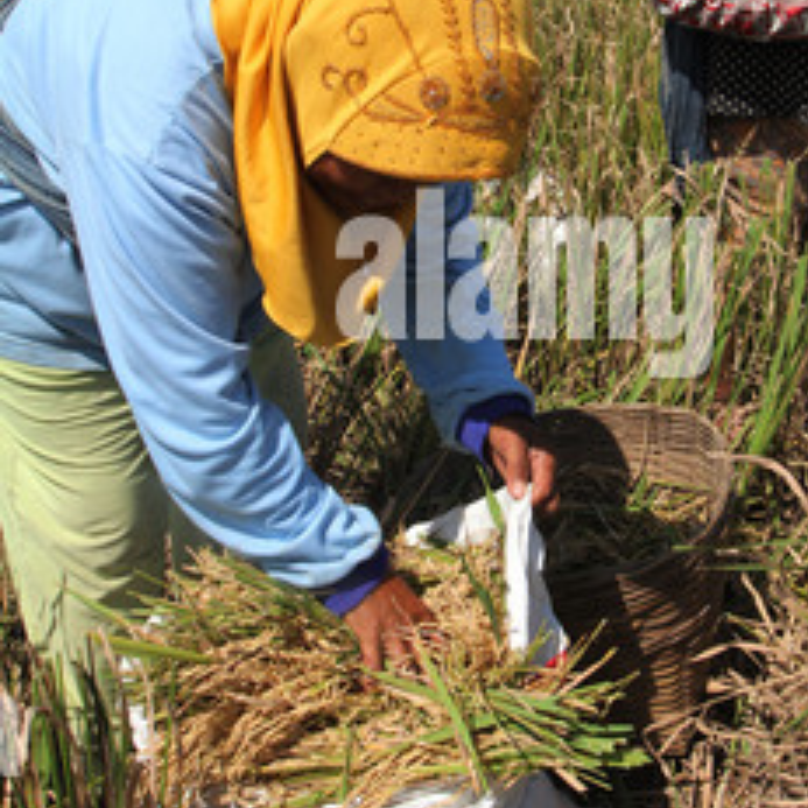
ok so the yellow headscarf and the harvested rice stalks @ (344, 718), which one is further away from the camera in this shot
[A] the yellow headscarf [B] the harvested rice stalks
B
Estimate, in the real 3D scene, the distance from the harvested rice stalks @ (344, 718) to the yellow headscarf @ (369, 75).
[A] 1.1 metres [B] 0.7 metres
B
